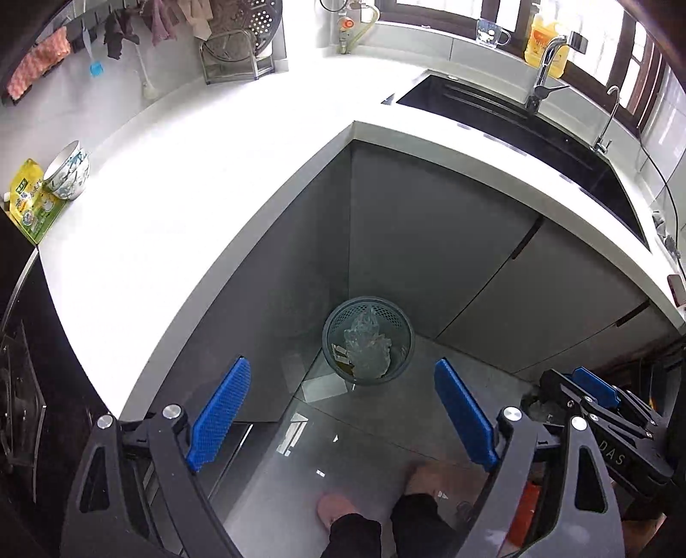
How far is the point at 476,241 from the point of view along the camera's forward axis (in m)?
0.460

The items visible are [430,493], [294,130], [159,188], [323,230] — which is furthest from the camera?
[430,493]

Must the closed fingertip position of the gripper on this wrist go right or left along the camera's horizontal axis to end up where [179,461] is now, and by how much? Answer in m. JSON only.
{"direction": "left", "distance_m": 0.043}

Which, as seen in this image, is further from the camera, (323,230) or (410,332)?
(410,332)

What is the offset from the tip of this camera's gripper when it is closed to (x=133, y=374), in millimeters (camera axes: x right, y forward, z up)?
(-186, 39, -43)

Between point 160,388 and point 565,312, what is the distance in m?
0.753

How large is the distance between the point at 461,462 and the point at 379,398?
429mm

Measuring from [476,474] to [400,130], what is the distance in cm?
112.1

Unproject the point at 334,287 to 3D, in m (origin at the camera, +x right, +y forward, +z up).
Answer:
(-0.024, 0.727, -0.002)

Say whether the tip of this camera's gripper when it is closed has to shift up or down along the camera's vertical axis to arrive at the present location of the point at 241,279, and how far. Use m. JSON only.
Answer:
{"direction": "up", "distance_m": 0.044}

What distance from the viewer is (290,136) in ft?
1.077

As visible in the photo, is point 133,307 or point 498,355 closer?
point 133,307

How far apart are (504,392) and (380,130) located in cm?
101.6

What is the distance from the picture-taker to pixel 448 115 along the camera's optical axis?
63.7cm

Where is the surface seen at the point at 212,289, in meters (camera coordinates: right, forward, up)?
(-0.128, 0.236, -0.003)

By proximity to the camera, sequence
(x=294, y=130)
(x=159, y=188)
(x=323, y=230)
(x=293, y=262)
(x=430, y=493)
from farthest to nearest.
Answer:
(x=430, y=493) > (x=323, y=230) > (x=293, y=262) > (x=294, y=130) > (x=159, y=188)

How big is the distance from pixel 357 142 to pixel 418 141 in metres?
0.112

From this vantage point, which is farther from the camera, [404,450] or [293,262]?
[404,450]

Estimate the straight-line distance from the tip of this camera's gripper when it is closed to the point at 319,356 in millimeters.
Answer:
871

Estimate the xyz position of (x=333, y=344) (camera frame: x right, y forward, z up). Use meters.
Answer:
(-0.027, 0.782, -0.173)

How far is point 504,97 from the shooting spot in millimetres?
514

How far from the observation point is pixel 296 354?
0.650 m

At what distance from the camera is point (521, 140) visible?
566 millimetres

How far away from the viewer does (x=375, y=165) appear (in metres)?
0.428

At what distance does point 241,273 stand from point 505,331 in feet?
2.314

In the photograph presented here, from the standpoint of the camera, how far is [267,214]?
27.2 centimetres

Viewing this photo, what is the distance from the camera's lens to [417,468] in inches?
29.76
